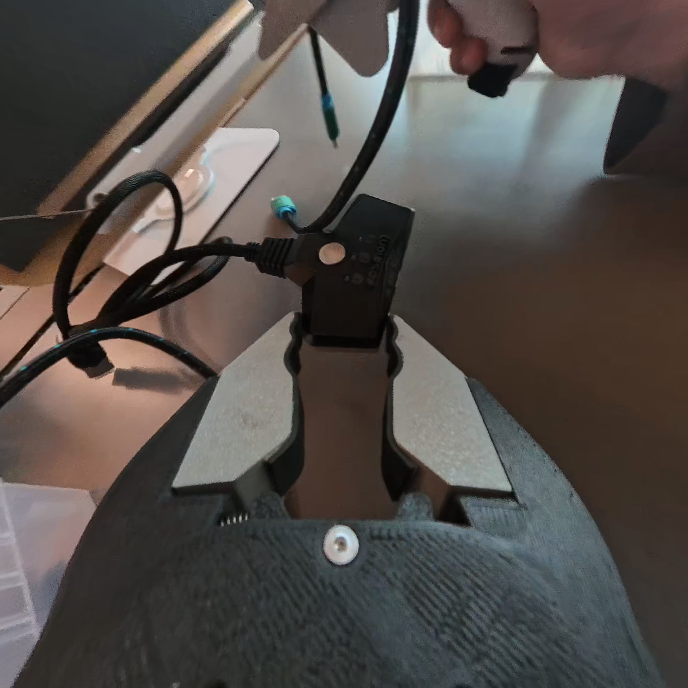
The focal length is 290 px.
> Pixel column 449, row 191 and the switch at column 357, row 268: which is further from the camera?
pixel column 449, row 191
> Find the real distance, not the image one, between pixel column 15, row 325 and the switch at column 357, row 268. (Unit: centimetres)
44.5 cm
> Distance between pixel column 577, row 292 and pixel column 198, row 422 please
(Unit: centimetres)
19.2 cm
